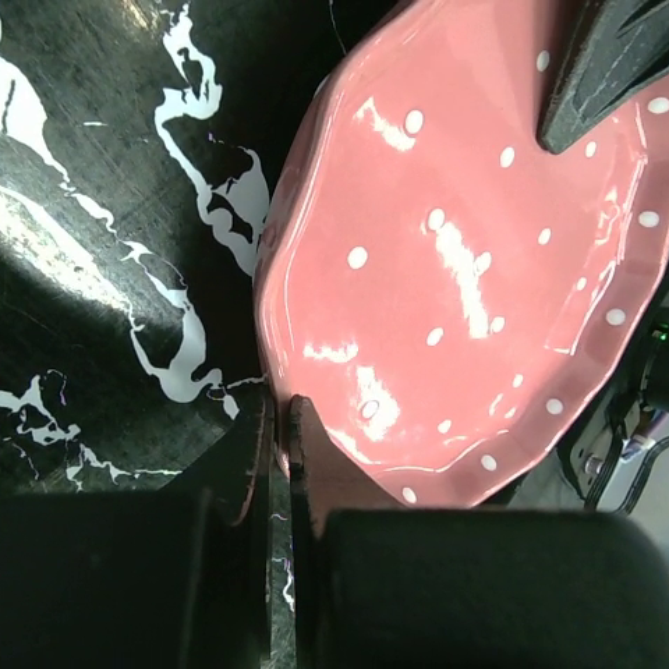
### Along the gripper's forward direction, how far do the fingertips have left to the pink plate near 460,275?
It's 0.058 meters.

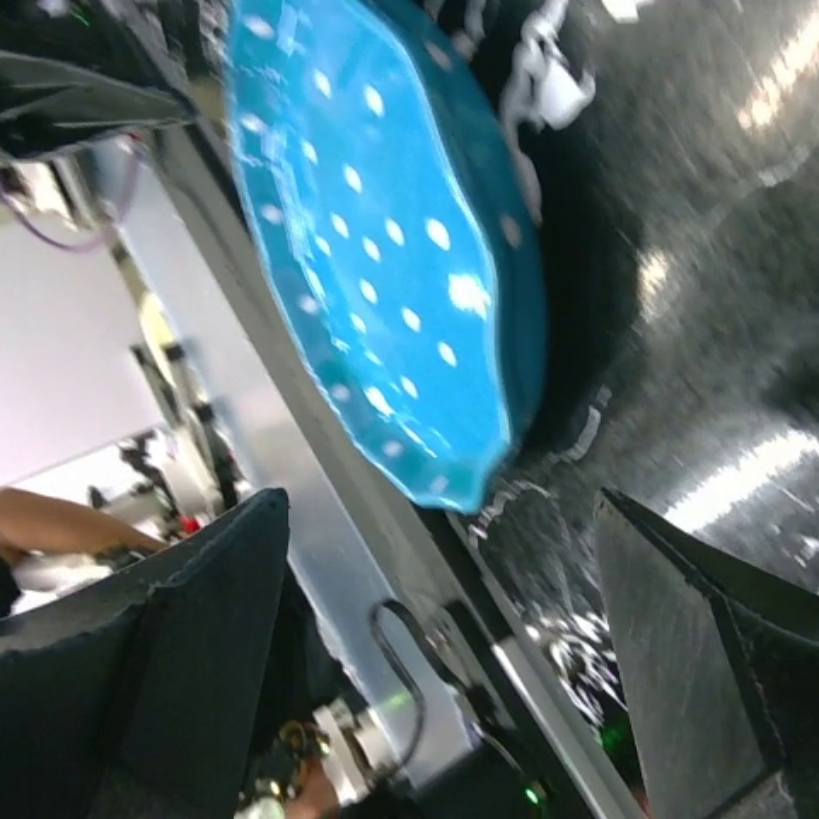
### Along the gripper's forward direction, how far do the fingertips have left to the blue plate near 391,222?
It's 0.118 meters.

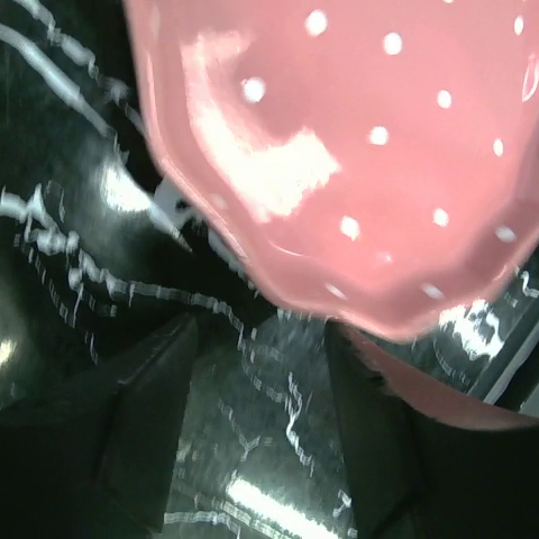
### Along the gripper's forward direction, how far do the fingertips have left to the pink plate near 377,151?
It's 0.061 meters.

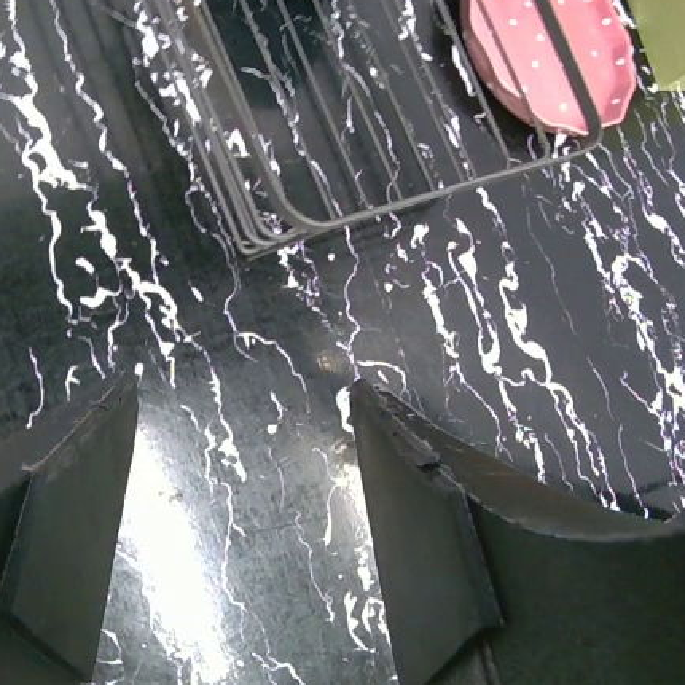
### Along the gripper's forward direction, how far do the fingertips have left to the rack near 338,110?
It's 0.332 meters.

